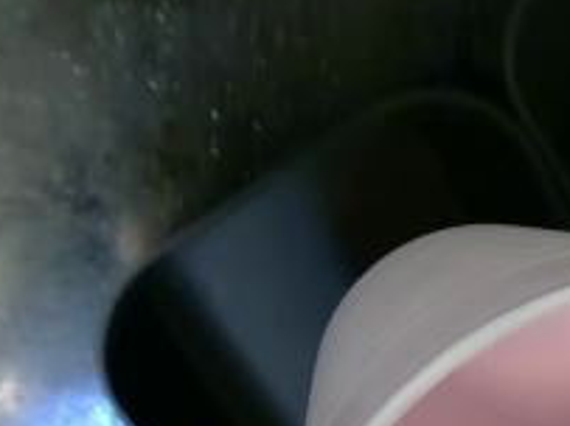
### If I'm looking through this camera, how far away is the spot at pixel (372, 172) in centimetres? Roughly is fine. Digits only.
20

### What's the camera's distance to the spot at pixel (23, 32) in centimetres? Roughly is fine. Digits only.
19

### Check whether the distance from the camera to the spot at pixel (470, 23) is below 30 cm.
Yes

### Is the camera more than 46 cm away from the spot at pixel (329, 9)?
No

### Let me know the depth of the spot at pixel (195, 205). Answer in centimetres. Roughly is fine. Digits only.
20

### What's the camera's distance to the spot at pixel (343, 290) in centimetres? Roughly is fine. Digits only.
21

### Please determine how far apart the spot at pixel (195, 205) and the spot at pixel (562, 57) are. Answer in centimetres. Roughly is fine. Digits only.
9

